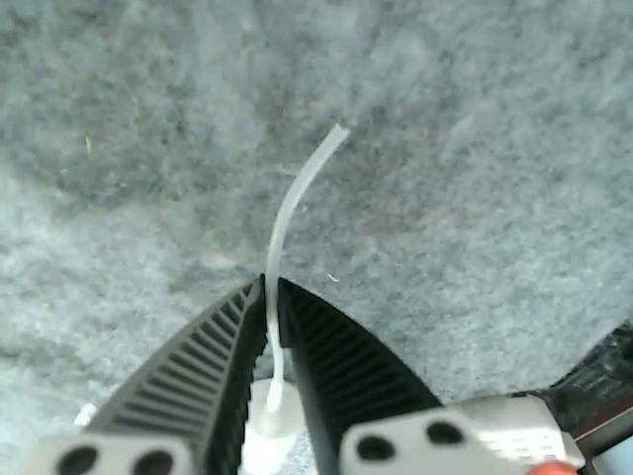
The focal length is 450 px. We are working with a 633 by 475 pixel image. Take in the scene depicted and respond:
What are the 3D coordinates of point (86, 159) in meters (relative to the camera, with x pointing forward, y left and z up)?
(0.124, 0.063, 0.022)

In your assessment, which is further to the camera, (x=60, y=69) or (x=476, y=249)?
(x=476, y=249)

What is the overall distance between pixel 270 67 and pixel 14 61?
0.06m

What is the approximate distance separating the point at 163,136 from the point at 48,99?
29 millimetres

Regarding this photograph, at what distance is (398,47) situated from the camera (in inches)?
4.48

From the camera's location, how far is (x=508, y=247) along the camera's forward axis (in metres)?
0.15

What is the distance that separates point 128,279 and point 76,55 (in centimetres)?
6.9

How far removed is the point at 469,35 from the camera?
0.11m

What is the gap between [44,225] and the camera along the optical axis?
135 millimetres

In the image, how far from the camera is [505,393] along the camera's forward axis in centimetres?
19.1

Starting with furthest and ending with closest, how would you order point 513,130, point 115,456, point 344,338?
point 513,130 → point 344,338 → point 115,456

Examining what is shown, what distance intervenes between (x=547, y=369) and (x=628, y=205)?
0.07 meters

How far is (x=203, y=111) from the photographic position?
4.67 inches

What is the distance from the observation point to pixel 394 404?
0.287ft

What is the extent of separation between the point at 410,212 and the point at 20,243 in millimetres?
121

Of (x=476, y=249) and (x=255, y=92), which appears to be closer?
(x=255, y=92)

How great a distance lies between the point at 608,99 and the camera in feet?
0.41

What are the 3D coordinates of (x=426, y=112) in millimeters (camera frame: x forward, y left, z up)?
(123, -31, 35)

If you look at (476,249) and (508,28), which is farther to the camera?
(476,249)

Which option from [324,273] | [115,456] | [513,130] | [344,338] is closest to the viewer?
[115,456]

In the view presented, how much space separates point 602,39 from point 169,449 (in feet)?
0.45

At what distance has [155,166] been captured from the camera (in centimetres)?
12.7

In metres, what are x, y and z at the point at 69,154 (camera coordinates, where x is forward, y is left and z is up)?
(0.123, 0.067, 0.024)
